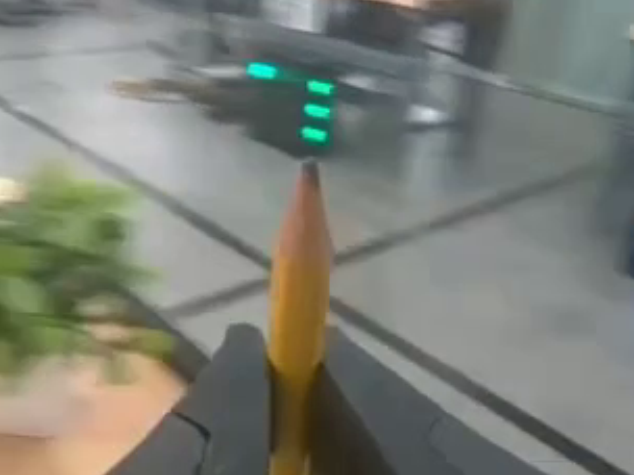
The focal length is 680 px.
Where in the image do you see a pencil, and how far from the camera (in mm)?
(295, 330), 89 mm

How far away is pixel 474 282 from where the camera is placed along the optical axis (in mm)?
2467

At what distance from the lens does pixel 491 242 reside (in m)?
2.793

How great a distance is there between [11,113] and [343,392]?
157.88 inches

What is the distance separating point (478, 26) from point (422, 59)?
1.543ft

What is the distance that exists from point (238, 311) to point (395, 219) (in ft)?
3.286

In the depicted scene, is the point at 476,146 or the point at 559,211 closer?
the point at 559,211

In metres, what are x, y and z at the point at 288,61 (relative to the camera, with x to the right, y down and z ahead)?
(-0.150, -0.883, 3.417)

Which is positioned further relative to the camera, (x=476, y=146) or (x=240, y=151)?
(x=476, y=146)

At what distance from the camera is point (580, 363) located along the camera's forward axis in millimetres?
2093

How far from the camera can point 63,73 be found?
14.803 feet

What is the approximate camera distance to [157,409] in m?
0.424

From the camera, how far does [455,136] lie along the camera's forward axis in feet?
12.531

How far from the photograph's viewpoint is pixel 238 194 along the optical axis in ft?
9.702

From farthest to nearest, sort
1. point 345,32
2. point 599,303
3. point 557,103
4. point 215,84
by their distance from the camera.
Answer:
1. point 557,103
2. point 215,84
3. point 345,32
4. point 599,303

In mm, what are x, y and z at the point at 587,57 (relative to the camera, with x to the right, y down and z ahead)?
(1589, -1074, 4280)

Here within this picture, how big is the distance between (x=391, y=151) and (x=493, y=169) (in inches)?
20.46

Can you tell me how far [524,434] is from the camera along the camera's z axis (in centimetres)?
177.5
